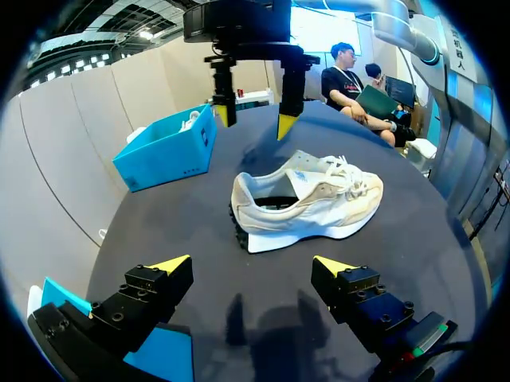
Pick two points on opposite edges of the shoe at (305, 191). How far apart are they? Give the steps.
Real size ~ 13.8 cm
Opposite edges: (298, 150), (313, 236)
Apparent size = sqrt((313 - 298)**2 + (236 - 150)**2) = 87 px
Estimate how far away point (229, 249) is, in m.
0.28
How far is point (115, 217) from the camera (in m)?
0.40
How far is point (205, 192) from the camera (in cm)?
40.7
